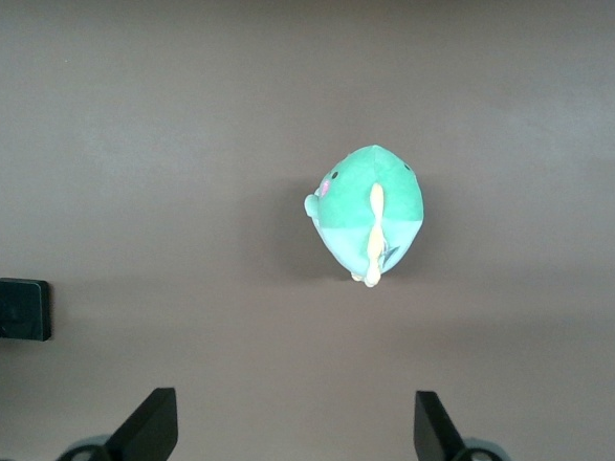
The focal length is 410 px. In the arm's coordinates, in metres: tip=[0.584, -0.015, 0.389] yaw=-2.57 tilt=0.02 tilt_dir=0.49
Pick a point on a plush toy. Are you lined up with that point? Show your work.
Plush toy: pixel (367, 213)
Where the gripper would land: (320, 264)
Error right in the picture ~ 0.046 m
Error up in the picture ~ 0.071 m
Picture right, in the arm's axes = (cos(yaw), sin(yaw)) = (cos(-2.57), sin(-2.57)) = (-0.841, -0.541)
Picture up, in the arm's axes = (-sin(yaw), cos(yaw)) = (0.541, -0.841)
Move = error right * picture right + error up * picture up = 0.046 * (-0.841, -0.541) + 0.071 * (0.541, -0.841) = (0.000, -0.085) m
New position = tip + move = (0.584, -0.015) + (0.000, -0.085) = (0.584, -0.100) m
Distance to move = sqrt(0.000**2 + (-0.085)**2) = 0.085 m
Lined up (within 0.02 m)? 0.085 >= 0.02, so no
